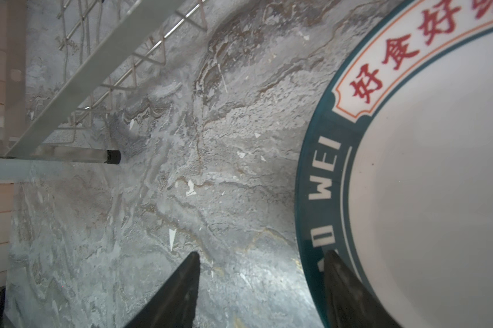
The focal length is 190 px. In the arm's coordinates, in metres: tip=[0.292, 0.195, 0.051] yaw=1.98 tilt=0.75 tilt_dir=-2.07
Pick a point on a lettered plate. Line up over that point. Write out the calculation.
Lettered plate: pixel (447, 191)
Where the gripper would land: (288, 238)
Error right in the picture ≈ 0.079 m
Error up in the picture ≈ 0.032 m
Picture right, in the arm's axes = (cos(yaw), sin(yaw)) = (cos(1.98), sin(1.98)) = (-0.398, 0.917)
Picture up, in the arm's axes = (-sin(yaw), cos(yaw)) = (-0.917, -0.398)
Move = error right × picture right + error up × picture up = 0.079 × (-0.398, 0.917) + 0.032 × (-0.917, -0.398) = (-0.061, 0.060) m
Goal = tip + move = (0.292, 0.195) + (-0.061, 0.060) = (0.231, 0.255) m
Distance to move = √((-0.061)² + 0.060²) = 0.086 m
Lined up already (within 0.02 m)? 0.086 ≥ 0.02, so no
